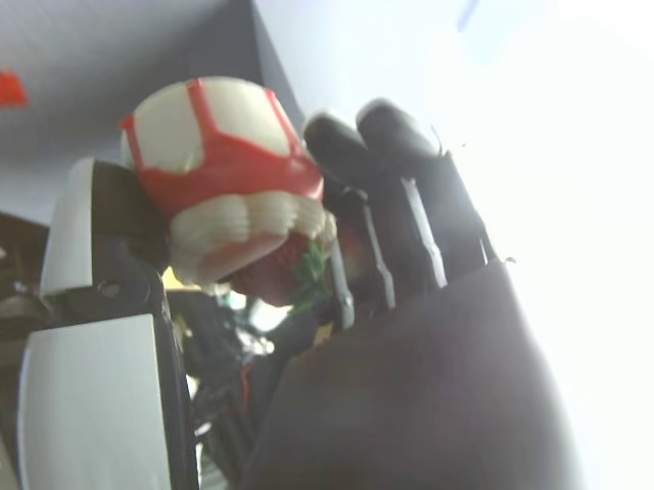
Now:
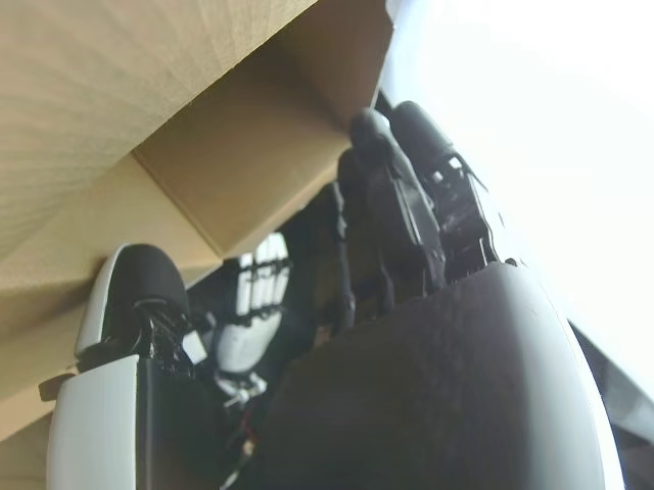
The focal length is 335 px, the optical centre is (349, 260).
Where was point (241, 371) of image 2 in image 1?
[260, 331]
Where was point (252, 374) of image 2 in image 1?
[266, 337]
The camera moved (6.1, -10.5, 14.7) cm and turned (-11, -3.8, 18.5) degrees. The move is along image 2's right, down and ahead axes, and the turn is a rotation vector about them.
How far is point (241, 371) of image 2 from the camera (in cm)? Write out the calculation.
In image 1: (260, 331)
Lens distortion: small
Corrected for the turn = (260, 331) rotated by (11, 3.8, -18.5) degrees = (301, 286)
Parallax in y = 286 - 371 = -85 px
Pixels from centre = 286 - 260 = 26 px
Depth = (focal length × move down - pixels from centre × move ahead) / parallax = (335 × (-10.5) - 26 × 14.7) / (-85) = (-3517.5 - 382.2) / (-85) = -3899.7 / (-85) = 45.9 cm
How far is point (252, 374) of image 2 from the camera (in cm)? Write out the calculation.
In image 1: (266, 337)
Lens distortion: small
Corrected for the turn = (266, 337) rotated by (11, 3.8, -18.5) degrees = (308, 290)
Parallax in y = 290 - 374 = -84 px
Pixels from centre = 290 - 260 = 30 px
Depth = (focal length × move down - pixels from centre × move ahead) / parallax = (335 × (-10.5) - 30 × 14.7) / (-84) = (-3517.5 - 441) / (-84) = -3958.5 / (-84) = 47.1 cm
